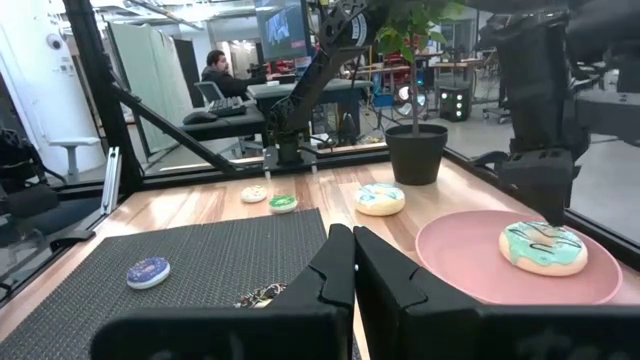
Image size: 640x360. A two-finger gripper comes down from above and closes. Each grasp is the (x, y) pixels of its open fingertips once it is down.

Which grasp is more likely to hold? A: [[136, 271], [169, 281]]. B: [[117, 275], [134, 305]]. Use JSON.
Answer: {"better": "A", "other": "slips"}

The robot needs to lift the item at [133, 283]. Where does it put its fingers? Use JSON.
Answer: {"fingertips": [[119, 289], [178, 266]]}

